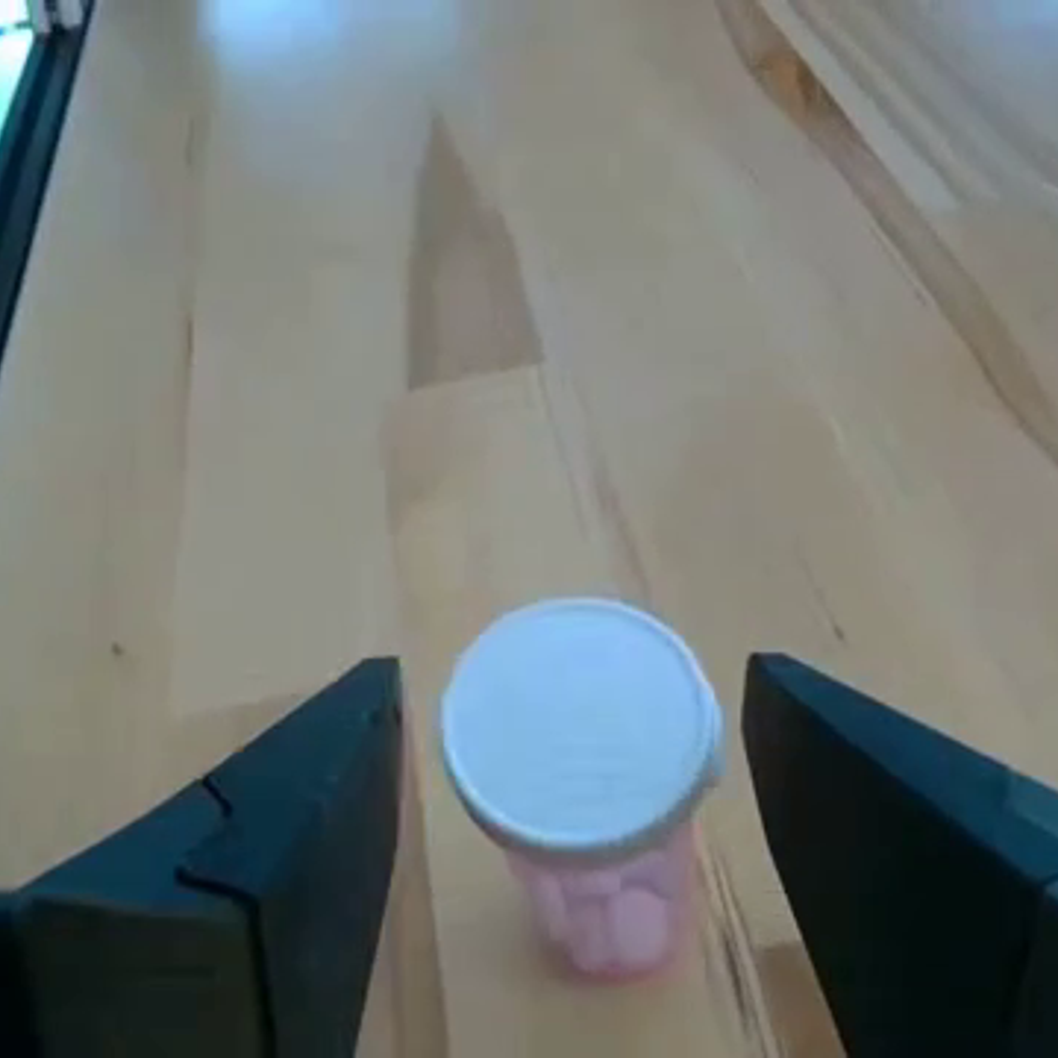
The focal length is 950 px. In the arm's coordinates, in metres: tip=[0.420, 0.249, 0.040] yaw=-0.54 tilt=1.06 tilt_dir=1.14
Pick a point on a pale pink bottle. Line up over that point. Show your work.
Pale pink bottle: pixel (580, 709)
Spot straight below the gripper: (590, 691)
Gap right in the image ≈ 0.000 m
Gap up in the image ≈ -0.010 m
Image right, in the arm's axes = (cos(yaw), sin(yaw)) = (cos(-0.54), sin(-0.54)) = (0.858, -0.514)
Image up, in the arm's axes = (-sin(yaw), cos(yaw)) = (0.514, 0.858)
Move = gap right × image right + gap up × image up = 0.000 × (0.858, -0.514) + (-0.010) × (0.514, 0.858) = (-0.005, -0.009) m
Target = tip + move = (0.420, 0.249) + (-0.005, -0.009) = (0.415, 0.240) m
Length of the move = √((-0.005)² + (-0.009)²) = 0.010 m
Lined up to begin with (within 0.02 m)? 0.010 < 0.02, so yes
